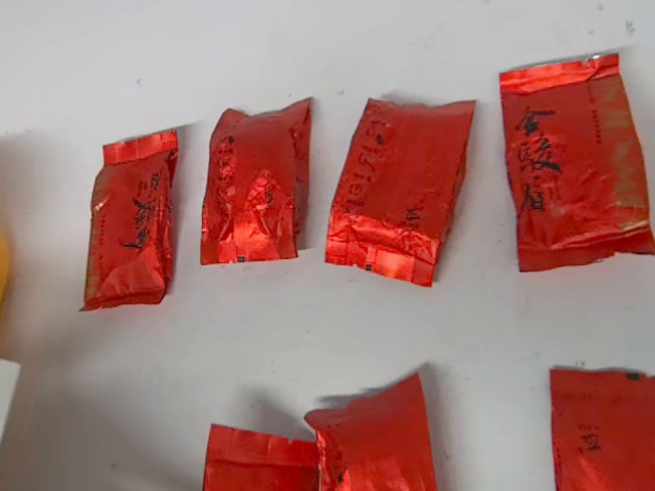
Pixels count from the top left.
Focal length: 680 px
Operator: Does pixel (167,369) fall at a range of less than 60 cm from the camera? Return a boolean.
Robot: true
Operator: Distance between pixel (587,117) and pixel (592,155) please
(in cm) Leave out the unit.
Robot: 1.8
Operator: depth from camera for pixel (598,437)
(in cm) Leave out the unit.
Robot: 27.9
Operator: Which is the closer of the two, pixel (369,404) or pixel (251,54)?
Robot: pixel (369,404)
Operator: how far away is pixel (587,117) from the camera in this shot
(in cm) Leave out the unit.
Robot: 32.0
